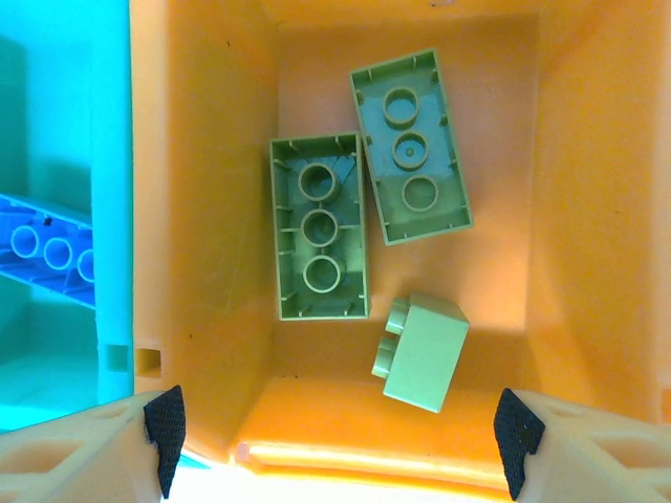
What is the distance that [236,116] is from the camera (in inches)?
4.97

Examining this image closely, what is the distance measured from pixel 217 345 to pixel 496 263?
0.347 ft

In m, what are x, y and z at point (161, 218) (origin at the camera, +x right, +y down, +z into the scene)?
(-0.040, -0.009, 0.094)

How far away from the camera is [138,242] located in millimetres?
96

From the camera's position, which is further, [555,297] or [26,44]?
[26,44]

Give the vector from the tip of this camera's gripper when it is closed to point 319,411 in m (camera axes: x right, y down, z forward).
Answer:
(-0.006, 0.019, 0.051)

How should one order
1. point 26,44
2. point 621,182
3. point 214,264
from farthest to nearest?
point 26,44
point 214,264
point 621,182

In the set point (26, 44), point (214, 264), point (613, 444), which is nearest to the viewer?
point (613, 444)

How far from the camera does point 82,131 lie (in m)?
0.184

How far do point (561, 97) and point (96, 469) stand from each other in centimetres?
15.0

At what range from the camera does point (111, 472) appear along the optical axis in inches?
2.70

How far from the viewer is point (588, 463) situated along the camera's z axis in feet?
0.206

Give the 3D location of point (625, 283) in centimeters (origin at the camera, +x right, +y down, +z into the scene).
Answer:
(6.3, 0.6, 8.9)

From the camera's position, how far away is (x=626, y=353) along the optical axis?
8.8 centimetres

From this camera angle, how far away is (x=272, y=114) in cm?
15.8

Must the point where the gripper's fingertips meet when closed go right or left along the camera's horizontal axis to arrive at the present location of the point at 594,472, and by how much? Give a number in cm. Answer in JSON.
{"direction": "right", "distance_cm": 3.8}

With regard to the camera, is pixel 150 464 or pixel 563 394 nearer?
pixel 150 464

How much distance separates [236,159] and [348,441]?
0.309ft

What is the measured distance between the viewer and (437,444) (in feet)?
0.413

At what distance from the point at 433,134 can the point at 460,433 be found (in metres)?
0.102

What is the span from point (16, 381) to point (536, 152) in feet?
0.728

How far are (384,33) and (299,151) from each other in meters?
0.059

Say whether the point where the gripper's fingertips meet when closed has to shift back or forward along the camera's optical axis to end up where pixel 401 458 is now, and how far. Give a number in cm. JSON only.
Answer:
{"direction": "forward", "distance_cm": 3.1}

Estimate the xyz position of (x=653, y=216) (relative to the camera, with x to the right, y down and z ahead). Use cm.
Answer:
(6.2, -0.8, 8.0)

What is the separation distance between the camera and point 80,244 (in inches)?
6.49

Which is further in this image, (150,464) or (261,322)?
(261,322)

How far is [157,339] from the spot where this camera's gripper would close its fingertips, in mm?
45
